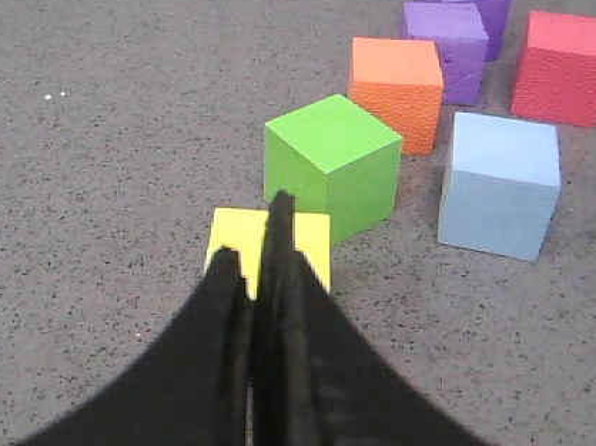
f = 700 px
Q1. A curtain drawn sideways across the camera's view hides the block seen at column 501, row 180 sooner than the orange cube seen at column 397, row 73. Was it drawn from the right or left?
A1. right

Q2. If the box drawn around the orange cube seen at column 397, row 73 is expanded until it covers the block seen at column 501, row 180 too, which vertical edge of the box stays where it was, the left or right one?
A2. left

